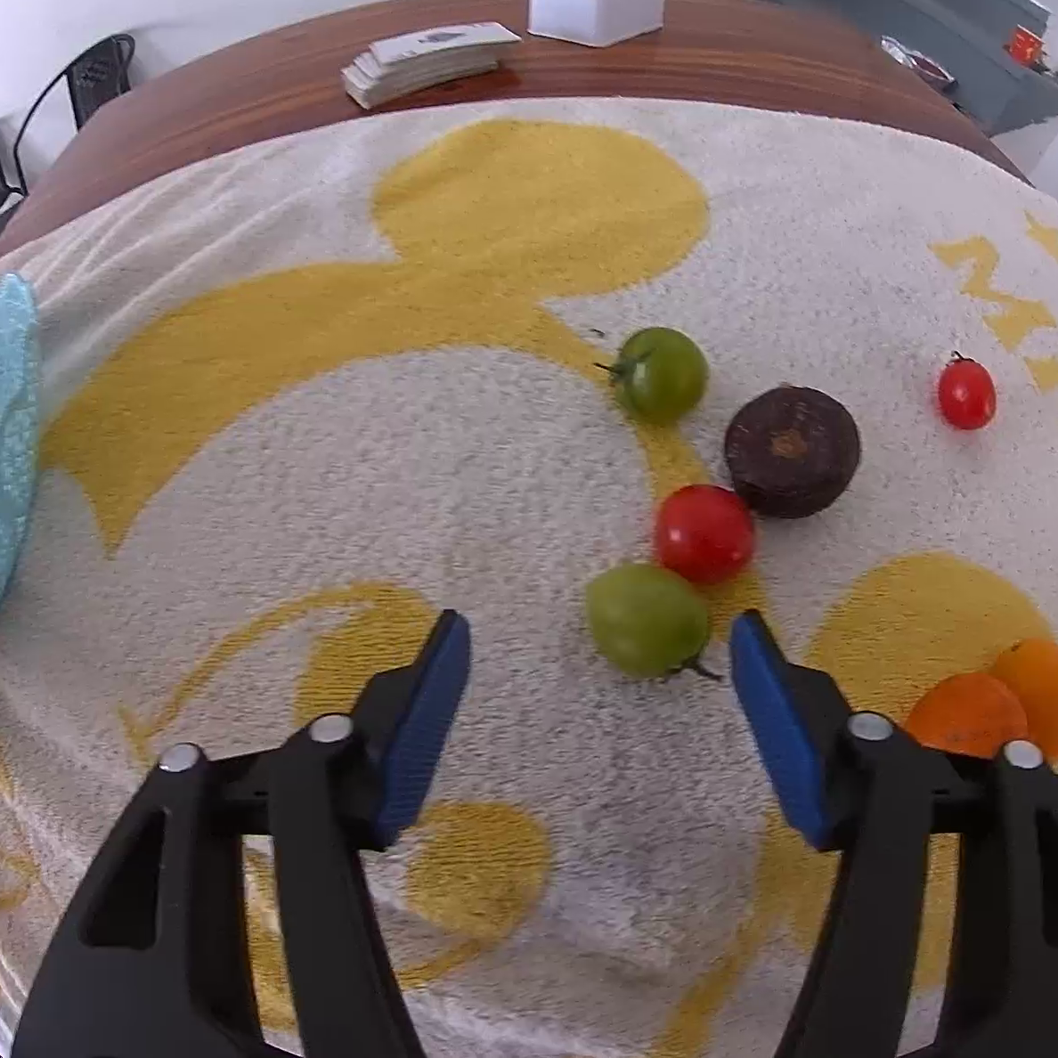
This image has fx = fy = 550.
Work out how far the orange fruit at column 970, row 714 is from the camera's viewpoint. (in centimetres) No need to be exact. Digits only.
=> 11
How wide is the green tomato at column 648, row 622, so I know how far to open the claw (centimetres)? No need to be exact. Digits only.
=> 3
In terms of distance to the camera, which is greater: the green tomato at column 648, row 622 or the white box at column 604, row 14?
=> white box
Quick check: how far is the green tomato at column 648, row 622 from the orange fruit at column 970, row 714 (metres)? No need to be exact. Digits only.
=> 0.09
